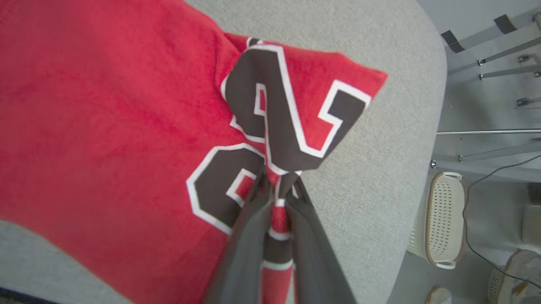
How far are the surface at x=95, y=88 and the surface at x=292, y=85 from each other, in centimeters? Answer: ~10.0 cm.
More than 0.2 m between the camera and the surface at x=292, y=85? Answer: No.
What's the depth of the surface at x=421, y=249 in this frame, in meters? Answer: ~0.722 m.
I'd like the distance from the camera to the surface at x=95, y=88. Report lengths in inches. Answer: ~4.0 in.
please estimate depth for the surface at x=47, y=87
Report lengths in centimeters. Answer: ~9.7 cm.
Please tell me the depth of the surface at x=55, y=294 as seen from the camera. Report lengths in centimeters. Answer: ~12.5 cm.
